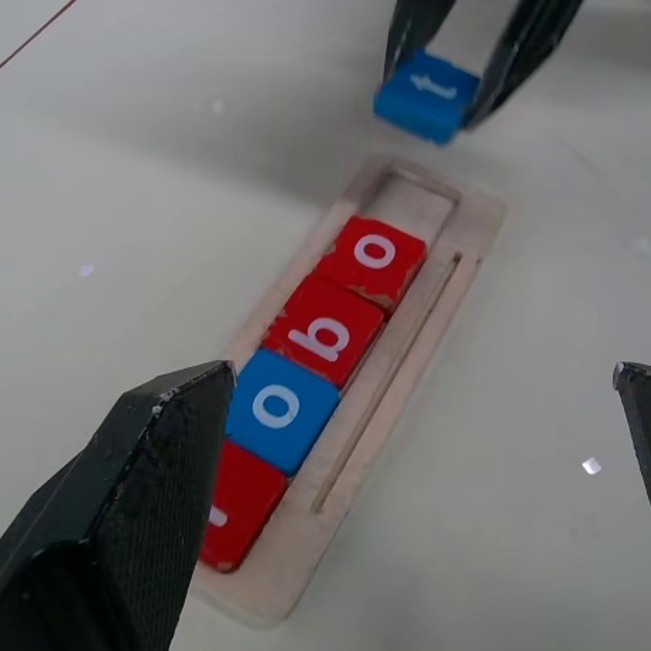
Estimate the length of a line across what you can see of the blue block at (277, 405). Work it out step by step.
Actual size ≈ 3.1 cm
Endpoints: (251, 451), (301, 367)
Size in the image = √((301 - 251)² + (451 - 367)²) = 98 px
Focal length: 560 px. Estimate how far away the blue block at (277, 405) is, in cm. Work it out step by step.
Depth = focal length × actual size / size in the image = 560 × 3.1 / 98 = 17.7 cm
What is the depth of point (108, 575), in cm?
5.9
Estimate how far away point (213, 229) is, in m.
0.21
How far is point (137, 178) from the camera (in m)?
0.22
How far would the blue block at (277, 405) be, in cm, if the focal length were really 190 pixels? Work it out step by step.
Depth = focal length × actual size / size in the image = 190 × 3.1 / 98 = 6.0 cm
